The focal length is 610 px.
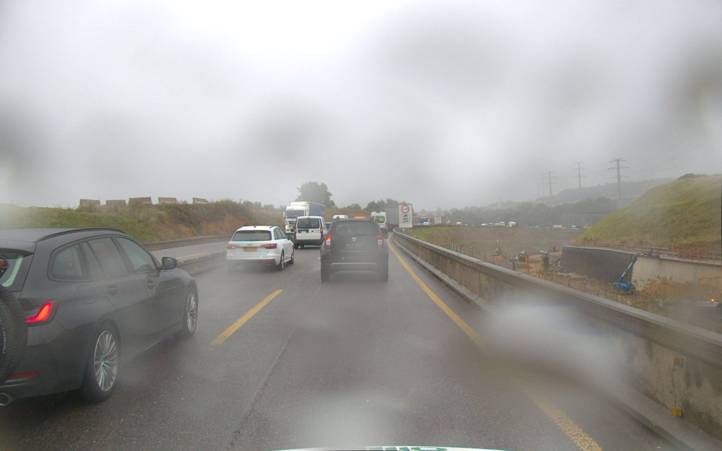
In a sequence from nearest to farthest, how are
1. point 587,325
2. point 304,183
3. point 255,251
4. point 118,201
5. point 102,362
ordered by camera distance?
point 102,362 → point 587,325 → point 304,183 → point 255,251 → point 118,201

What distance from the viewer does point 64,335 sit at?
14.2 feet

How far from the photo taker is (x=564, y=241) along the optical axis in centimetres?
712

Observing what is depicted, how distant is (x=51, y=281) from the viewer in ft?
13.9

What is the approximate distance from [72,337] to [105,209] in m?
55.6

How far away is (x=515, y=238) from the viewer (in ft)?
28.9

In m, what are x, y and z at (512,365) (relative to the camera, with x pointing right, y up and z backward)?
(1.67, -1.57, -6.95)

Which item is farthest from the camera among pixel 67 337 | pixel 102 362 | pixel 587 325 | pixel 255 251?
pixel 255 251

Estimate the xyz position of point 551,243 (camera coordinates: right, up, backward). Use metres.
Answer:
(2.62, -0.29, -8.59)

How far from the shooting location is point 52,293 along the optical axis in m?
4.43

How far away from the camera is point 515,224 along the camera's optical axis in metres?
8.70

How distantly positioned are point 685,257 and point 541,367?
7707 centimetres

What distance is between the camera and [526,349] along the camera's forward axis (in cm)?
725

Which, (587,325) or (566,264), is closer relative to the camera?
(587,325)

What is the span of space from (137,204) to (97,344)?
59753mm

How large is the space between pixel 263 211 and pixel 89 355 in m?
14.1

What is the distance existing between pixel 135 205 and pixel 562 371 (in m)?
59.9

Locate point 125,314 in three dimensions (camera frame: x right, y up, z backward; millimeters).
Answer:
(-2200, -804, -5526)

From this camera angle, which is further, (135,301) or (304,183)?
(304,183)

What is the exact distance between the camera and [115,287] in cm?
543

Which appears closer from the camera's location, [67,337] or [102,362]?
[67,337]

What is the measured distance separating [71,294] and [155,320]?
1.88m

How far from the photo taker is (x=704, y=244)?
7820 cm
